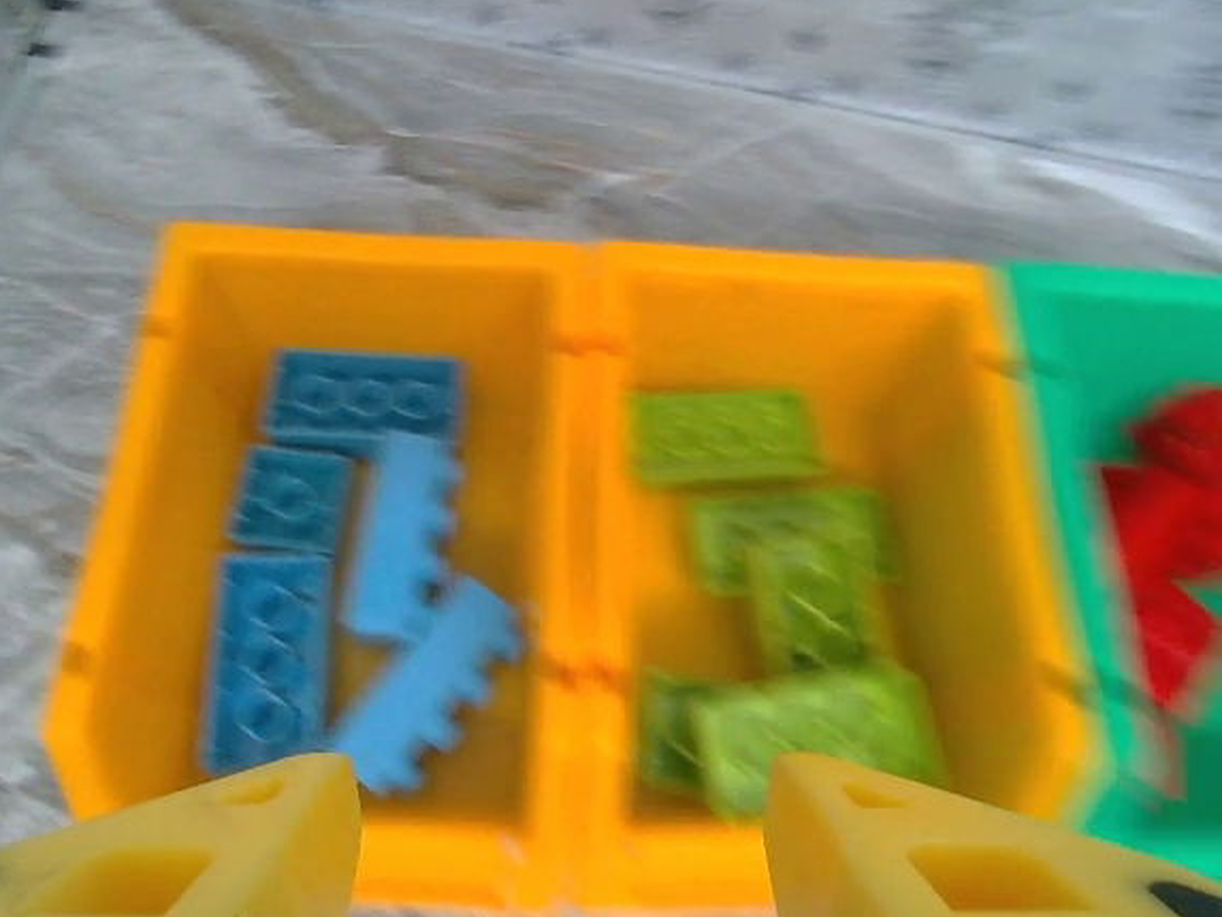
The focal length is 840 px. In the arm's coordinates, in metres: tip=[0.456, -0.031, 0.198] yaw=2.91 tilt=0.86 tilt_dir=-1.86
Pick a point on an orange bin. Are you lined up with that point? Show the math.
Orange bin: pixel (1009, 527)
Going straight down, the gripper lands at: (530, 827)
Error right in the image ≈ 0.123 m
Error up in the image ≈ 0.072 m
Image right, in the arm's axes = (cos(yaw), sin(yaw)) = (cos(2.91), sin(2.91)) = (-0.973, 0.230)
Image up, in the arm's axes = (-sin(yaw), cos(yaw)) = (-0.230, -0.973)
Move = error right * image right + error up * image up = 0.123 * (-0.973, 0.230) + 0.072 * (-0.230, -0.973) = (-0.136, -0.042) m
New position = tip + move = (0.456, -0.031) + (-0.136, -0.042) = (0.320, -0.073) m
Distance to move = sqrt((-0.136)^2 + (-0.042)^2) = 0.142 m
Lined up (within 0.02 m)? 0.142 >= 0.02, so no
